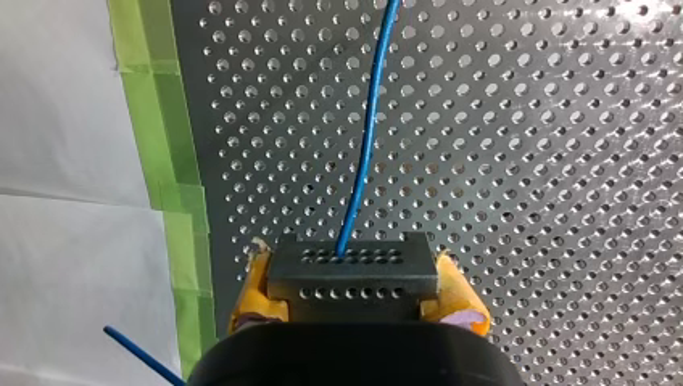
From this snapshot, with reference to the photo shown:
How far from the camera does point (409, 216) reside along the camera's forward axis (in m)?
0.40

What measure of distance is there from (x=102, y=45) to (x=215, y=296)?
236 millimetres

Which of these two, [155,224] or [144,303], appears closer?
[155,224]

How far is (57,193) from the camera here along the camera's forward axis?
44.5cm

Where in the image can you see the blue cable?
[366,135]

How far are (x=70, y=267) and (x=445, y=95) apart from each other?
0.40m

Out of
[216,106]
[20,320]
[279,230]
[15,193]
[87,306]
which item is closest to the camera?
[216,106]

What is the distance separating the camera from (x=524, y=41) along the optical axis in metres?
0.33

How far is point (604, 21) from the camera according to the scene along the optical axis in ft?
1.05

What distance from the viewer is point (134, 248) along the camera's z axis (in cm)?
45.6

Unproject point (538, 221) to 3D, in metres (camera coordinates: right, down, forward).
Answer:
(0.154, 0.012, 0.384)

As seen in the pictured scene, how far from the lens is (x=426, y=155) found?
37.5 cm

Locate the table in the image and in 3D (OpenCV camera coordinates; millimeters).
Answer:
(566,161), at (166, -34, 362)

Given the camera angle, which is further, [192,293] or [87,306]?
[87,306]

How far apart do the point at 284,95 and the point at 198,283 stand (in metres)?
0.20

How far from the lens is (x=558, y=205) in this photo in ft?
1.24

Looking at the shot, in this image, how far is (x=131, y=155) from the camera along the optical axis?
1.356 ft

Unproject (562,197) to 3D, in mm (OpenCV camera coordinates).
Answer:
(168, -7, 374)

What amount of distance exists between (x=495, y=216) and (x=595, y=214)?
0.07m
